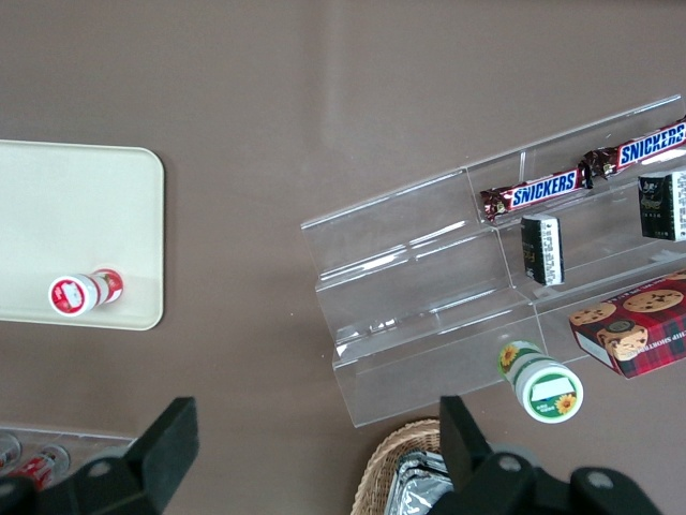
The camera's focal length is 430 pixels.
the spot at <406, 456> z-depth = 57 cm
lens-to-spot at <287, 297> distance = 59 cm
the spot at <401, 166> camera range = 56 cm
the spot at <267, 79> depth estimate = 55 cm
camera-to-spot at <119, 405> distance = 63 cm
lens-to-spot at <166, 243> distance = 59 cm
